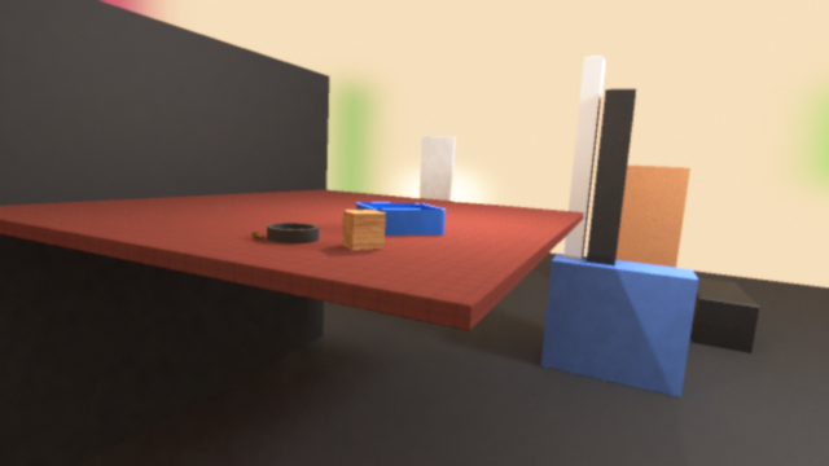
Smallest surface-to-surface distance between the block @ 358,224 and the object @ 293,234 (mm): 54
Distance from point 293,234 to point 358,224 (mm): 121
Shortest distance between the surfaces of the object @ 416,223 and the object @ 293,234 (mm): 122
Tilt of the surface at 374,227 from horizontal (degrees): 90
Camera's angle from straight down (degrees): 81
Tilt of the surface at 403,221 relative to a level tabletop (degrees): 90
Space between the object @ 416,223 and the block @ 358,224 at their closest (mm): 97
